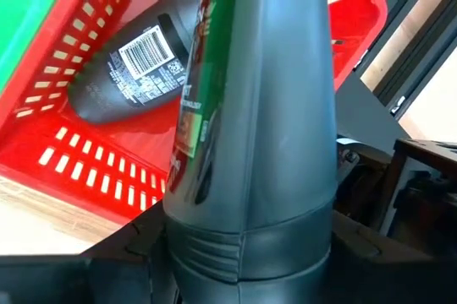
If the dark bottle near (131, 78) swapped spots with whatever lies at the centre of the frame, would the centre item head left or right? Left
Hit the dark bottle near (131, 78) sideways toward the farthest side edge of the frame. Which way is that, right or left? Right
